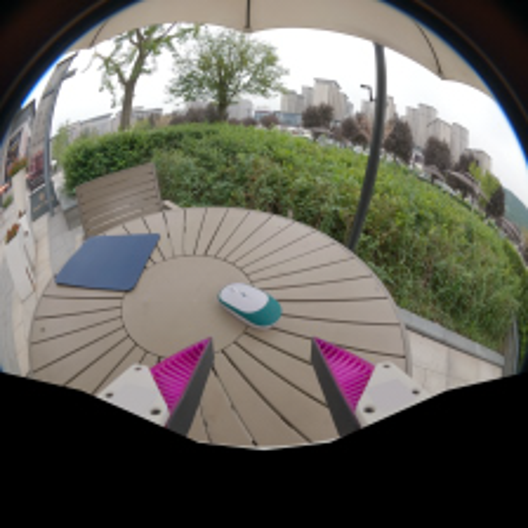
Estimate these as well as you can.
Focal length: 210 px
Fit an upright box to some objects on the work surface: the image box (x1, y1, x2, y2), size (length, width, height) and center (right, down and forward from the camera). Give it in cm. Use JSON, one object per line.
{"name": "white and teal computer mouse", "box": [219, 283, 283, 328], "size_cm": [9.1, 5.0, 3.3], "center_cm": [-2.3, 6.5, 30.3]}

